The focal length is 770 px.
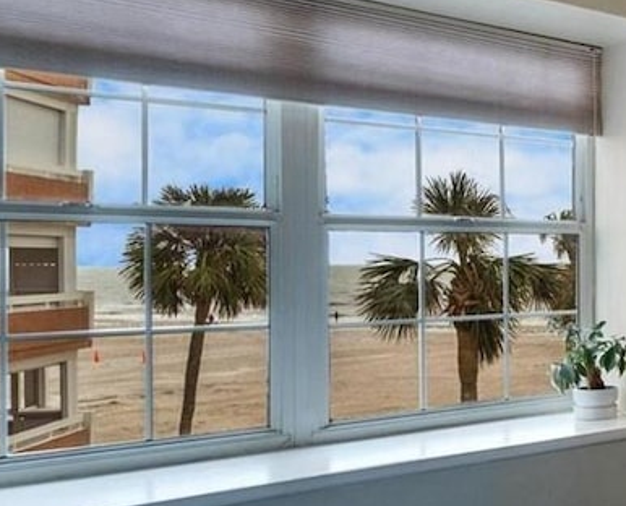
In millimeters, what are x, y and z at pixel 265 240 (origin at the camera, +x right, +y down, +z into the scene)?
(-140, -36, 2246)

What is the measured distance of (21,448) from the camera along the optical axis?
1917mm

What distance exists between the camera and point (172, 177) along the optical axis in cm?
210

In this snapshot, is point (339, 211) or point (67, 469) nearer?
point (67, 469)

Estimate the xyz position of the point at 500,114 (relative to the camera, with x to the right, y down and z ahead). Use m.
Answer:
(0.63, -0.47, 2.62)

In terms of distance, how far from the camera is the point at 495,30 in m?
2.58

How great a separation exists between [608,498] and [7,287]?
197 cm

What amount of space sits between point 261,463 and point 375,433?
0.45m

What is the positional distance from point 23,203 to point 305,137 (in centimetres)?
84

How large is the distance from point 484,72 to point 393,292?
31.0 inches

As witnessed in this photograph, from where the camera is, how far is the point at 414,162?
8.37ft

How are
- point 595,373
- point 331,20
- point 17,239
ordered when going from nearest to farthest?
point 17,239, point 331,20, point 595,373

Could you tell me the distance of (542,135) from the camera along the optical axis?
2848 millimetres

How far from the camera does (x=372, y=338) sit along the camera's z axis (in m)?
2.46

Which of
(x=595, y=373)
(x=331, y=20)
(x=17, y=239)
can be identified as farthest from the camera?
(x=595, y=373)

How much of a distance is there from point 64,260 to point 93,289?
0.11m

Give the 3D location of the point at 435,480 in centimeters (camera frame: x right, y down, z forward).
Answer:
(34, 63, 224)

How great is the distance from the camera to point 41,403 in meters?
1.94

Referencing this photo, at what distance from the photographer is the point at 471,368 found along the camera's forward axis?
8.78ft

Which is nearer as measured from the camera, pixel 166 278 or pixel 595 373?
pixel 166 278

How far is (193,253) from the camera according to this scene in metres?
2.15

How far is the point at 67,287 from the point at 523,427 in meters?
1.53

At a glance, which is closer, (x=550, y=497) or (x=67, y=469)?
(x=67, y=469)
